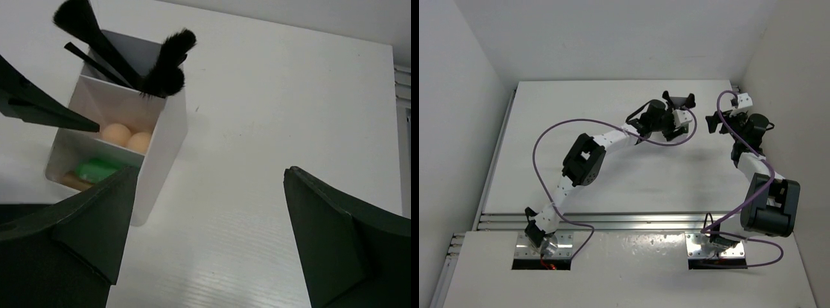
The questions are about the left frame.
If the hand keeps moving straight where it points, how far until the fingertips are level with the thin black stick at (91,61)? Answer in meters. Close to 0.164 m.
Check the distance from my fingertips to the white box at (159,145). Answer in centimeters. approx 15.0 cm
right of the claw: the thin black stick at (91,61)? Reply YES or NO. NO.
